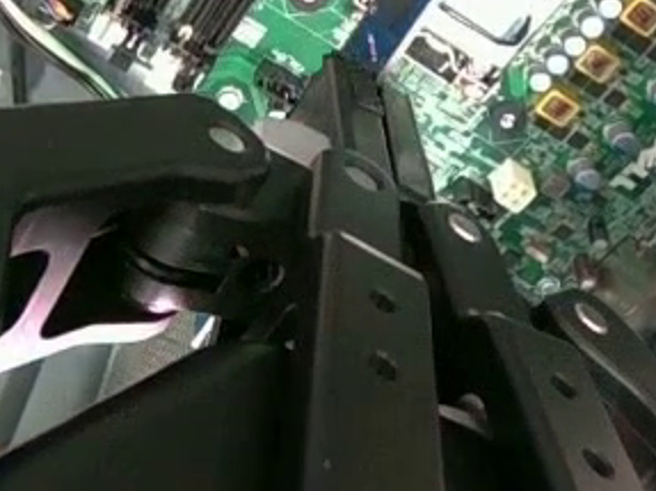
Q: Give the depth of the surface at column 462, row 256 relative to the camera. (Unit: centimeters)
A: Around 13 centimeters.
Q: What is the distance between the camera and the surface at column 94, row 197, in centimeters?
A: Around 10 centimeters.
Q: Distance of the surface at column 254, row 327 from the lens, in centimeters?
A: Around 11 centimeters.
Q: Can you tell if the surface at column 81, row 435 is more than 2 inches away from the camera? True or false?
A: True.
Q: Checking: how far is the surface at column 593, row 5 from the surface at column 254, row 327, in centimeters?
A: Around 19 centimeters.
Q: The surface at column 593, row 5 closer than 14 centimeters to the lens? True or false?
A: False.
